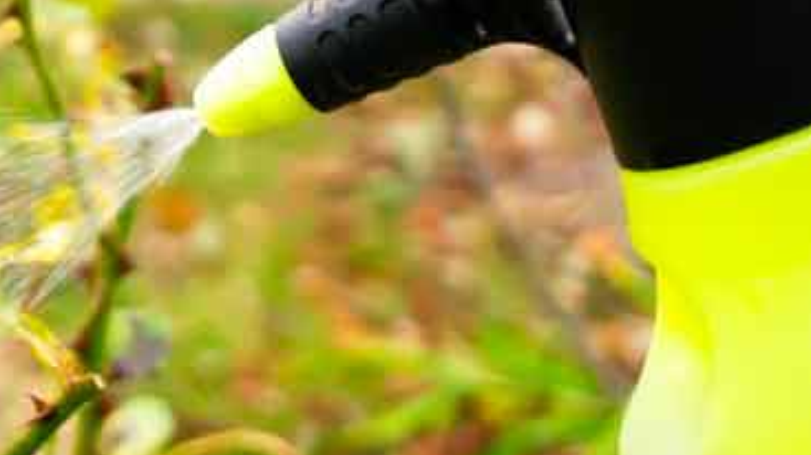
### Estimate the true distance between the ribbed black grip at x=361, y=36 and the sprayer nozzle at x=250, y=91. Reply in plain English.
The Euclidean distance from the ribbed black grip at x=361, y=36 to the sprayer nozzle at x=250, y=91 measures 0.032 m.

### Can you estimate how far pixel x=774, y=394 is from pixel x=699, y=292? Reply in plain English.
Taking depth into account, pixel x=699, y=292 and pixel x=774, y=394 are 0.027 m apart.

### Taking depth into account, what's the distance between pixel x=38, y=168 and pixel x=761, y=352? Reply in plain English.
From pixel x=38, y=168 to pixel x=761, y=352 it is 0.204 m.

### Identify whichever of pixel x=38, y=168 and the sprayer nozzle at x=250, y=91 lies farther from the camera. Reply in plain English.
Of pixel x=38, y=168 and the sprayer nozzle at x=250, y=91, the more remote from the camera is pixel x=38, y=168.

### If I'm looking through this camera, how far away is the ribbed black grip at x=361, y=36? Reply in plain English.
The ribbed black grip at x=361, y=36 is at a depth of 0.659 m.

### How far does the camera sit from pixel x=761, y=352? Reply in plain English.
The camera is separated from pixel x=761, y=352 by 0.647 m.

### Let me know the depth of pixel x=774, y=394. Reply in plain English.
In this image, the depth of pixel x=774, y=394 is roughly 0.644 m.

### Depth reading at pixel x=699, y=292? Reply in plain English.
From the look of it, pixel x=699, y=292 is 0.657 m from the camera.

